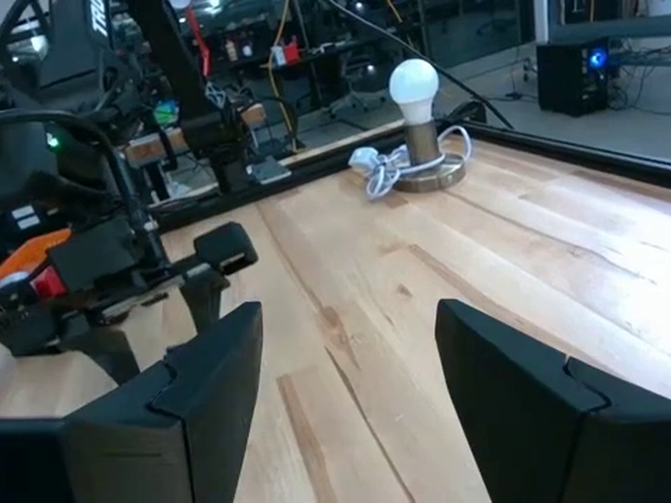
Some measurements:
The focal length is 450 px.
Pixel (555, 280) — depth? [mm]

363 mm

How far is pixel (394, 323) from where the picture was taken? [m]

0.362 m

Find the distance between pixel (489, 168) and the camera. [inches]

23.6 in

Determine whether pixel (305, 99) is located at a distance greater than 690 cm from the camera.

No

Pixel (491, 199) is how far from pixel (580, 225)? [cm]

11.3 cm

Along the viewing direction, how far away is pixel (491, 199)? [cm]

51.9 cm

